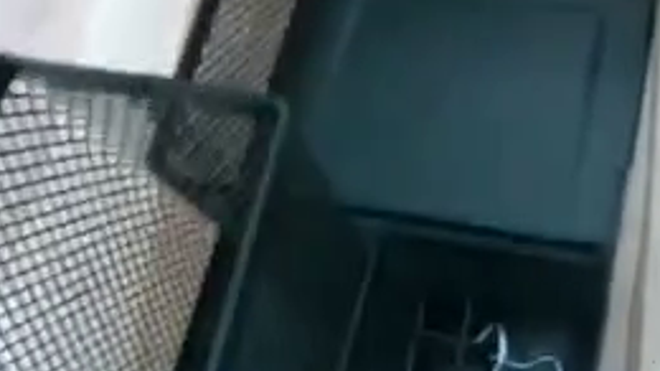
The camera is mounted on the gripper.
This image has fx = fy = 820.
- Looking at this photo, what's the depth of pixel x=516, y=72? Roughly is fine. Answer in a sentence.
- Seen from the camera, pixel x=516, y=72 lies at a depth of 24 cm.
- So how far away from us is pixel x=577, y=303 in this picture? Roughly is fine. Answer in a sentence.
- From the lens, pixel x=577, y=303 is about 20 cm away.
- what is distance of pixel x=630, y=209 to the camera
Roughly is fine. Answer in a sentence.
- Pixel x=630, y=209 lies at roughly 21 cm from the camera.
- Which one is closer up, pixel x=516, y=306 or pixel x=607, y=13? Answer in a sentence.
- Pixel x=516, y=306 and pixel x=607, y=13 differ in depth, and the closer of them is pixel x=516, y=306.
- What distance separates pixel x=473, y=105 from the camera? Roughly is fine. Answer in a sentence.
- From the viewpoint of this photo, pixel x=473, y=105 is 24 cm away.
- Camera distance of pixel x=409, y=36? Roughly is fine. Answer in a sentence.
- Pixel x=409, y=36 is at a depth of 25 cm.
